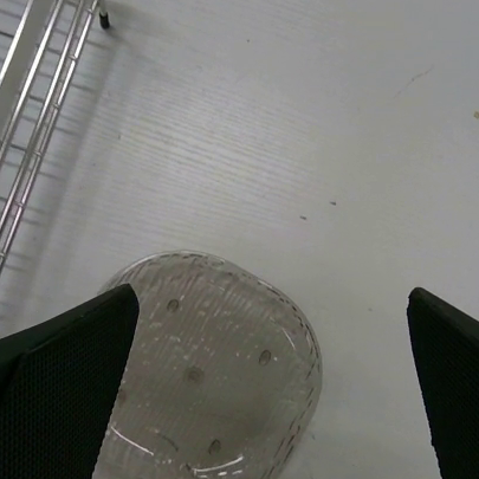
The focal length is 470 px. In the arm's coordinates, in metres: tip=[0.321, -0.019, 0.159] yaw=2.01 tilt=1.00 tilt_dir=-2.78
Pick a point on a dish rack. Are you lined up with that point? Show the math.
Dish rack: at (0, 28)
Where the gripper would land, going straight down: (253, 297)
Gap right in the image: about -0.161 m
Gap up in the image: about 0.166 m
Image right, in the arm's axes = (cos(yaw), sin(yaw)) = (cos(2.01), sin(2.01)) = (-0.425, 0.905)
Image up, in the arm's axes = (-sin(yaw), cos(yaw)) = (-0.905, -0.425)
Move = gap right * image right + gap up * image up = -0.161 * (-0.425, 0.905) + 0.166 * (-0.905, -0.425) = (-0.082, -0.216) m
Target = tip + move = (0.321, -0.019) + (-0.082, -0.216) = (0.239, -0.235) m
Length of the move = sqrt((-0.082)^2 + (-0.216)^2) = 0.231 m
Lined up (within 0.02 m)? 0.231 >= 0.02, so no
